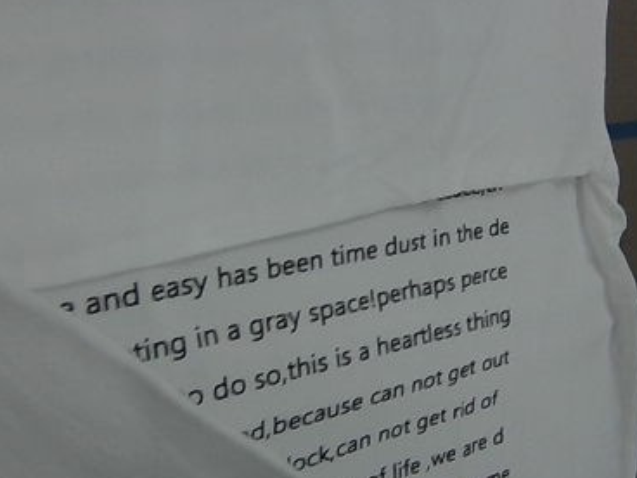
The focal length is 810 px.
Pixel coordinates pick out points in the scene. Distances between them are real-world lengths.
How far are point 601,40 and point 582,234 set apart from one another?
0.357 ft

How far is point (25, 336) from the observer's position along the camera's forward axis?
11.24 inches

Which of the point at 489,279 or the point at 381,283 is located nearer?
the point at 381,283

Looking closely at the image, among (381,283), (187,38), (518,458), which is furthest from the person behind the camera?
(518,458)

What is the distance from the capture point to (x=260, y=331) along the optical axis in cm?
35.4

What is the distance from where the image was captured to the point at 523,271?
1.404ft

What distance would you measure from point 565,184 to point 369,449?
0.18 m

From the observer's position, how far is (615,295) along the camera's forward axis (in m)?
0.46

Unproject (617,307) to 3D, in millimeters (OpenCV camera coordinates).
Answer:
(176, 40, 463)

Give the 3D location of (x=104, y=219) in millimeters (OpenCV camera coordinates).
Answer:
(-82, -8, 319)

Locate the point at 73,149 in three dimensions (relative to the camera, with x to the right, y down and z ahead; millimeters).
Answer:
(-92, -33, 312)

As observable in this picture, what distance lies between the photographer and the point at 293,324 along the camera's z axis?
36.1 cm

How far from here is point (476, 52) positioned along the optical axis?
401 millimetres

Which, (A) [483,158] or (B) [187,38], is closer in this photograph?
(B) [187,38]

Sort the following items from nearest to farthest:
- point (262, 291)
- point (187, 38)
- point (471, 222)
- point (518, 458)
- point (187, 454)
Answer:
point (187, 454)
point (187, 38)
point (262, 291)
point (471, 222)
point (518, 458)

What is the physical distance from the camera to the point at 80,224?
0.32 m

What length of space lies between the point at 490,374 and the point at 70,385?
224 millimetres

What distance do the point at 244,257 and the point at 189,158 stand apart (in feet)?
0.16

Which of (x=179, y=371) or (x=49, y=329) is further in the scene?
(x=179, y=371)

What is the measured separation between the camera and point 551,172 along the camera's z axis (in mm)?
430

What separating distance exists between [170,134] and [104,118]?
2.6 cm

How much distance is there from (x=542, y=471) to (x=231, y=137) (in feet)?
0.86

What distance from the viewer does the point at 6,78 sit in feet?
0.98
